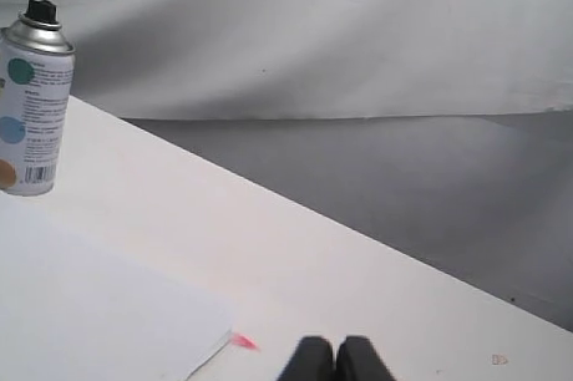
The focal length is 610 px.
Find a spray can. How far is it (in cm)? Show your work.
Position in the image: (26, 106)
Edges: (17, 195), (41, 0)
Apparent size = sqrt((41 - 17)^2 + (195 - 0)^2) = 196 px
Physical size: about 16.3 cm
Depth = focal length * physical size / apparent size = 610 * 16.3 / 196 = 50.7 cm
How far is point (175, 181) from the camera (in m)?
0.671
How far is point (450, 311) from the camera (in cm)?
62.3
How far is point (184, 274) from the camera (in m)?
0.519
